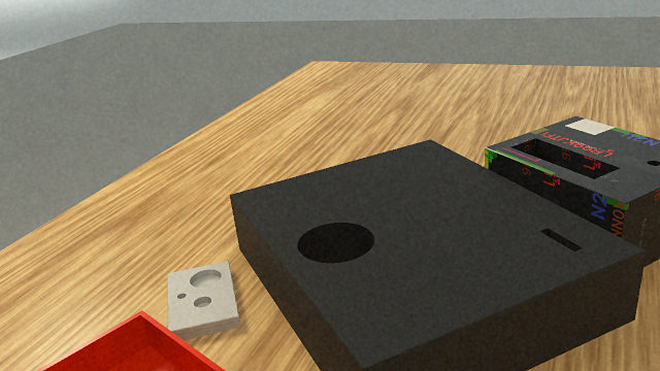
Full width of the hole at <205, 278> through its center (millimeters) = 21
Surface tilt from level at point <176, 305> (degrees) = 0
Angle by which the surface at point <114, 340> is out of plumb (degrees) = 0
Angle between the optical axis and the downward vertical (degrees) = 64
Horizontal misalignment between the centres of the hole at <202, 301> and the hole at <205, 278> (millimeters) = 26
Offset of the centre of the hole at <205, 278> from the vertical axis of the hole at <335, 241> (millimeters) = 95
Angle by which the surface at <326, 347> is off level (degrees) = 90
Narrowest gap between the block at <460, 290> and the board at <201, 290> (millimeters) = 14
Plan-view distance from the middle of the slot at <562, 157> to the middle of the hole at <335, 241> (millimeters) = 172
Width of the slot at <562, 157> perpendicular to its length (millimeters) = 25
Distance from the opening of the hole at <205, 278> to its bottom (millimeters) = 5
